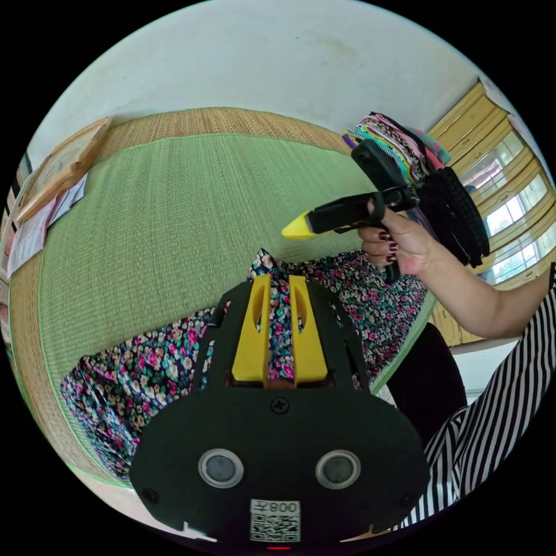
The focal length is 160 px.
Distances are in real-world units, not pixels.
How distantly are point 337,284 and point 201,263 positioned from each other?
0.731ft

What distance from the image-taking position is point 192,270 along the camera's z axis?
0.675ft

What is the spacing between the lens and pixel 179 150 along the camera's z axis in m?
0.251

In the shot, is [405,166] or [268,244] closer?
[268,244]

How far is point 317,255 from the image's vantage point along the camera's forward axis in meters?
0.293

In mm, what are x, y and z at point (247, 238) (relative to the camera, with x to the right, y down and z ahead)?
(-52, -70, 250)

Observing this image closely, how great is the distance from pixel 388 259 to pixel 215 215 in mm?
260

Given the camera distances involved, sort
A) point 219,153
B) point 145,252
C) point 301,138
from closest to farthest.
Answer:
point 145,252 < point 219,153 < point 301,138

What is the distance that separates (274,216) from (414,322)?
0.431 meters

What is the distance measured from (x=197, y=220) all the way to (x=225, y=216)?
0.148 ft

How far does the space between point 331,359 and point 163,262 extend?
23.3cm

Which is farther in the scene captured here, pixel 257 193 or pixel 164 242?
pixel 257 193

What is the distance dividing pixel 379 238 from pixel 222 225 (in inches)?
8.80

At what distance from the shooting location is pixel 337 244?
32.5cm

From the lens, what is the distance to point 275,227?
277 mm

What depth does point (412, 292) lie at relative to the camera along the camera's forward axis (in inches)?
14.30

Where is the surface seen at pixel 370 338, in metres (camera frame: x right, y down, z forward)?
(0.167, 0.103, 0.267)

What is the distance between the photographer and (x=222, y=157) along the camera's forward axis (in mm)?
283

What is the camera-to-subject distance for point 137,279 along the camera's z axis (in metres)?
0.172

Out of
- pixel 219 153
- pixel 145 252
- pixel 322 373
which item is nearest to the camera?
pixel 322 373

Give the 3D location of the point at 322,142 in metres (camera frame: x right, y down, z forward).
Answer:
(0.166, -0.555, 0.493)

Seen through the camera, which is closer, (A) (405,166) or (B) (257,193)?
(B) (257,193)

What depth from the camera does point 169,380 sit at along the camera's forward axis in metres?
0.143
